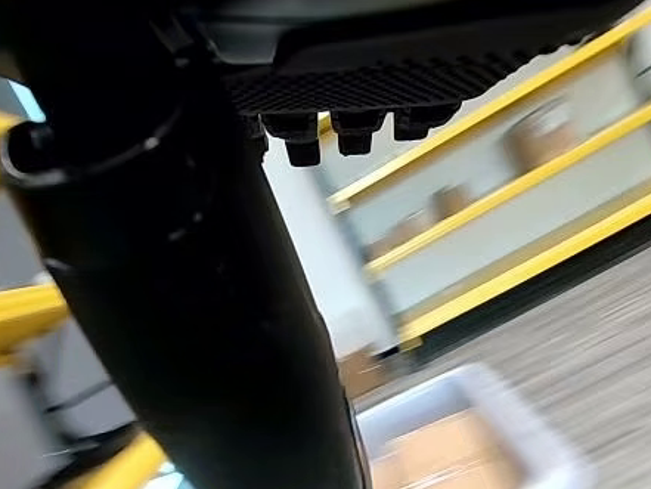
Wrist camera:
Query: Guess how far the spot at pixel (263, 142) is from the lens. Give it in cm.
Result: 11.1 cm.
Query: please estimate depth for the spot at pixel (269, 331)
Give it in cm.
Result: Roughly 7.0 cm from the viewpoint.
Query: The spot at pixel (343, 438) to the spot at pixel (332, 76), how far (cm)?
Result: Close to 6.5 cm.
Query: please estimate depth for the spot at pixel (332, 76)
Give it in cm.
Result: Roughly 6.6 cm from the viewpoint.
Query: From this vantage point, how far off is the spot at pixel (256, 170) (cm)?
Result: The spot at pixel (256, 170) sits about 6.7 cm away.
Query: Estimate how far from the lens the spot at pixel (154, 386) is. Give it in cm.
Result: About 6.9 cm from the camera.
